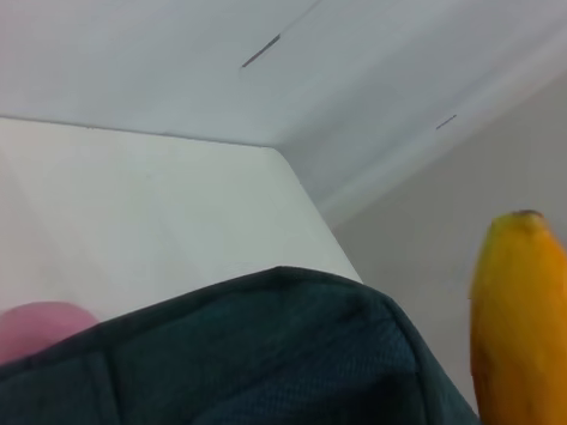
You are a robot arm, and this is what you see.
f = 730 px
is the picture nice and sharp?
not really, it looks a bit soft and the yellow-orange object on the right is blurry.
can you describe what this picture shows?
a close-up of a dark teal fabric-like item on a white surface, with a pink rounded object partly hidden behind it on the left and a blurry yellow-orange object at the right edge.
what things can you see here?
a dark fabric-like item, a yellow-orange object, a pink rounded object, a white surface
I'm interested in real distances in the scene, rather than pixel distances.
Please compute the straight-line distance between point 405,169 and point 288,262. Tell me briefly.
It's about 25.4 in.
